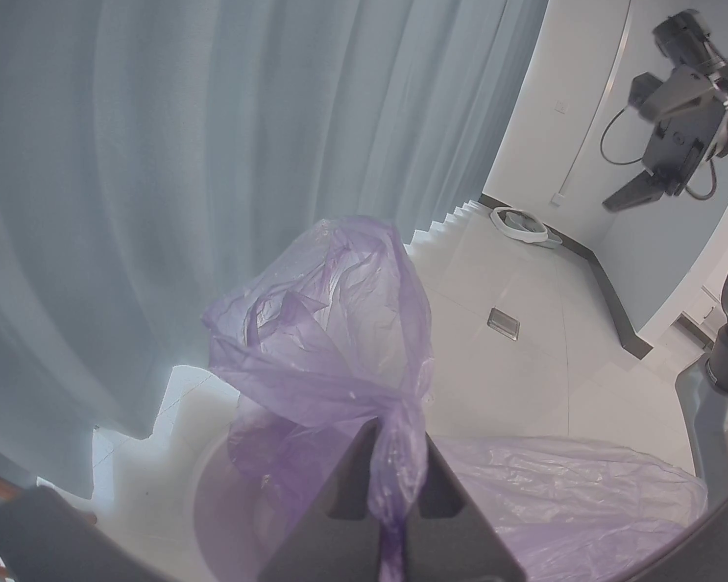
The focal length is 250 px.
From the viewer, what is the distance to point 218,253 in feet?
1.196

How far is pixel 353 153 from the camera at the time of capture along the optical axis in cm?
53.0

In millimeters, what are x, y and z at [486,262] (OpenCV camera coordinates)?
(596, -137, 1147)

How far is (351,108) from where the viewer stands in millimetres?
453

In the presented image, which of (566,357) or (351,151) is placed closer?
(351,151)

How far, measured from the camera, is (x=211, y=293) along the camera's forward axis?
35.8 cm

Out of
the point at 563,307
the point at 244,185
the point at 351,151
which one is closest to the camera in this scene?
the point at 244,185

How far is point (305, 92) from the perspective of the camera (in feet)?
1.081

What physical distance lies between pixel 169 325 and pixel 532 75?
235.0 cm

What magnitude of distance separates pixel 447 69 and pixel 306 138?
539 mm

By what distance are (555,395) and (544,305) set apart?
1.620 ft

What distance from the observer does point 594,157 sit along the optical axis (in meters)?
1.274

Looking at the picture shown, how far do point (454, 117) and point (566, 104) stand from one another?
135.3 cm

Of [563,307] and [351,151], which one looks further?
[563,307]

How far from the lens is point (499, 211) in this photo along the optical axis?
1.689 metres

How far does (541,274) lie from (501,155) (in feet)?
3.460

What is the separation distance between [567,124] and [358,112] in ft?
6.124

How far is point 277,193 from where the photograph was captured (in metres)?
0.449

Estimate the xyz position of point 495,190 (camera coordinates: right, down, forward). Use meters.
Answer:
(1.039, -0.811, 1.788)

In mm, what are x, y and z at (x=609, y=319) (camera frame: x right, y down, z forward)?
(1287, 156, 979)

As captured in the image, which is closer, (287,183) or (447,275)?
(287,183)

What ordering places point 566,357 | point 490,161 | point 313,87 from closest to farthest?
point 313,87 < point 566,357 < point 490,161

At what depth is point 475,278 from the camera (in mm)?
1010
